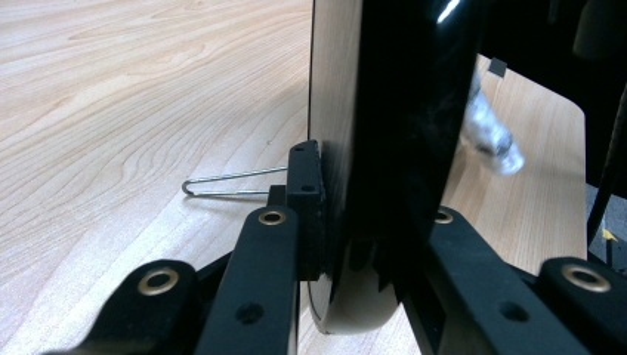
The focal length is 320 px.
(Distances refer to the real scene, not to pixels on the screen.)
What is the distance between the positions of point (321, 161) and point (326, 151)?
0.012m

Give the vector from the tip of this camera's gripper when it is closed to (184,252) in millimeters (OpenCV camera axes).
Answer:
(-72, 43, 59)

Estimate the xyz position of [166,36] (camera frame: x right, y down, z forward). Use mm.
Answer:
(-133, -128, 287)

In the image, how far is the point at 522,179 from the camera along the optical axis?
27.6 cm

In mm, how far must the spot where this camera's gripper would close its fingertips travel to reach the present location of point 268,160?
120

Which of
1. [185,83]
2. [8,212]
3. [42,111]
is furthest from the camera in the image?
[185,83]

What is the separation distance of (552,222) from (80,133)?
1.123 feet

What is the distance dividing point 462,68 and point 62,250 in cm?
18.5

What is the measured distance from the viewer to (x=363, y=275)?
0.070 metres

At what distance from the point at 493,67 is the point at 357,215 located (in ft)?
1.444

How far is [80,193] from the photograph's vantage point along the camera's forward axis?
0.174m

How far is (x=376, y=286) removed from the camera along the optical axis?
73mm

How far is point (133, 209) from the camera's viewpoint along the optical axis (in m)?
0.176

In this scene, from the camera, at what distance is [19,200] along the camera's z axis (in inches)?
6.46

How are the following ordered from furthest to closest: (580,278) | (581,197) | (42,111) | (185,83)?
(581,197) → (185,83) → (42,111) → (580,278)

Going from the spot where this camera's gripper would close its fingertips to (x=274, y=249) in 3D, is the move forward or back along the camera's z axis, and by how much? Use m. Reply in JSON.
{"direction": "back", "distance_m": 0.041}

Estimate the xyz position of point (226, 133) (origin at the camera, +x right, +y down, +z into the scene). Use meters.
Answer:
(-0.062, -0.031, 0.229)

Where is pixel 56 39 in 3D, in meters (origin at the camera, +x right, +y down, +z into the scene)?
(-0.202, -0.109, 0.250)

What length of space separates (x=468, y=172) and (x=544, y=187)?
0.248 feet

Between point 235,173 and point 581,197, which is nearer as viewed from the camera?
point 235,173

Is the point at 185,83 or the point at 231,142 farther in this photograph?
the point at 185,83

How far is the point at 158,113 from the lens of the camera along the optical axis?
226 millimetres

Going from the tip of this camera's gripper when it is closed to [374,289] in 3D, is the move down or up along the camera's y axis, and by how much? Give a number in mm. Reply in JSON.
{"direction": "down", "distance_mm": 30}

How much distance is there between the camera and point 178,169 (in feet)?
0.654

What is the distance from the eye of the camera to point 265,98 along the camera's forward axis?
26.4 cm

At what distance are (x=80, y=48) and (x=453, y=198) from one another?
311 mm

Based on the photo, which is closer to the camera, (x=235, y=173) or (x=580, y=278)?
(x=580, y=278)
